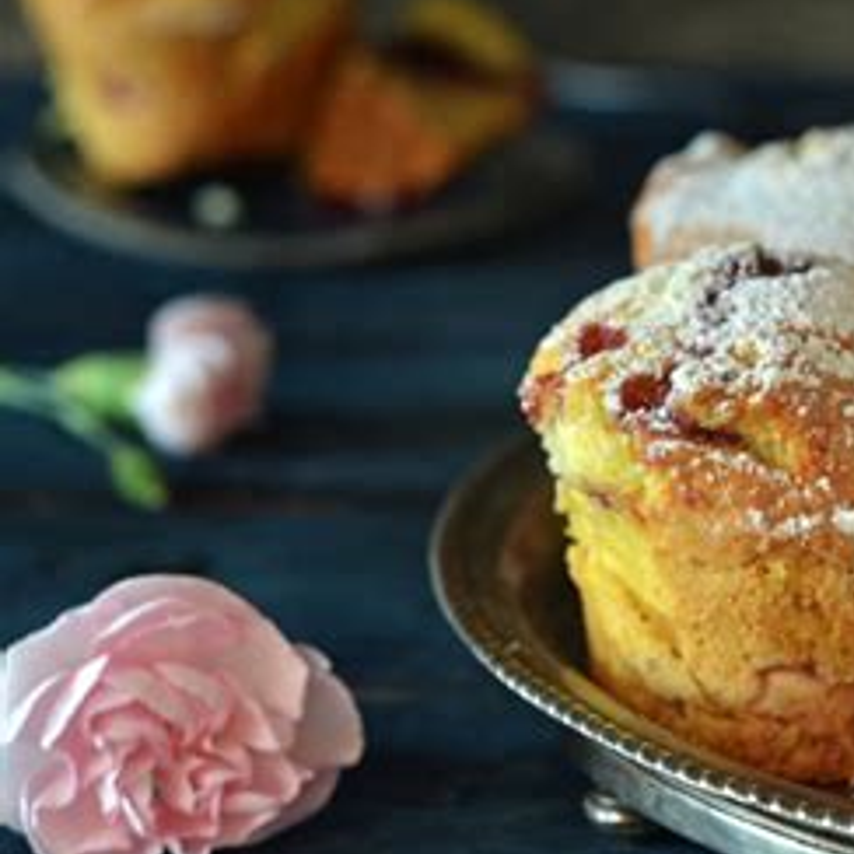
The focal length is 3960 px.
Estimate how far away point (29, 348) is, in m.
0.769
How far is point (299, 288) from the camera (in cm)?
80.5
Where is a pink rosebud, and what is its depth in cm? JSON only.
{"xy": [201, 372], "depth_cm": 70.6}
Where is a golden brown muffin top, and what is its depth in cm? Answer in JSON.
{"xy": [803, 400], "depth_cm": 53.1}
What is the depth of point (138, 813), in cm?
53.7
